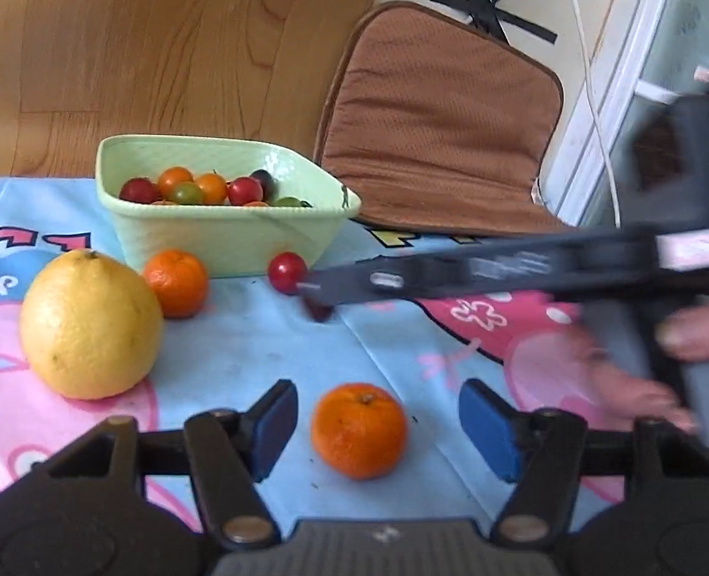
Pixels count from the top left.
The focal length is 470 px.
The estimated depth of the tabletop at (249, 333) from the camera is 21.5cm.
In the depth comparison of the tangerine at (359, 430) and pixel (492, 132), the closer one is the tangerine at (359, 430).
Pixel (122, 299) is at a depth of 14.6cm.
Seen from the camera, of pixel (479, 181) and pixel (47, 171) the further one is pixel (479, 181).
